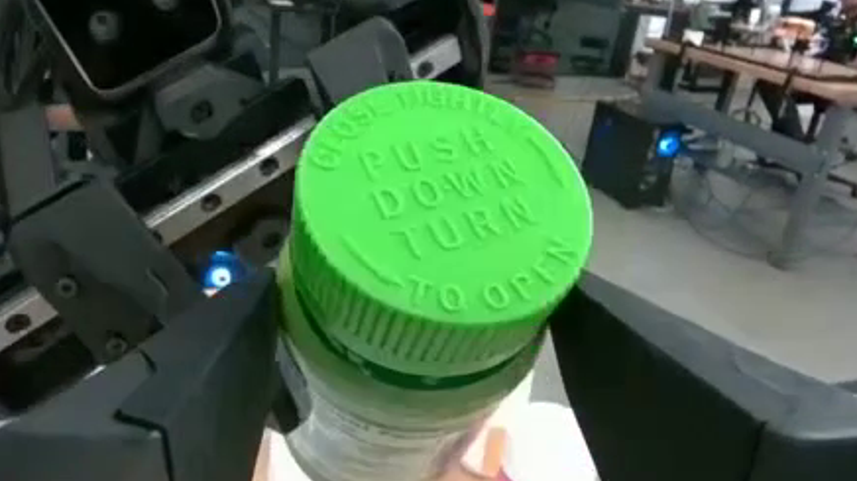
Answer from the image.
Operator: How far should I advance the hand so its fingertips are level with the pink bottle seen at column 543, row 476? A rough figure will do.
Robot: 101 mm
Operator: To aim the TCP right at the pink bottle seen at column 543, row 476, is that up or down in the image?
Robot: down
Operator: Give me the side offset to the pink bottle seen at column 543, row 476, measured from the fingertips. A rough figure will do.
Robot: right by 57 mm
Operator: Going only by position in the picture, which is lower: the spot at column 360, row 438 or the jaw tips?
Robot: the spot at column 360, row 438
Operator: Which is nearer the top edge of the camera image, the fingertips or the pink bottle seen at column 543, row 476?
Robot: the fingertips
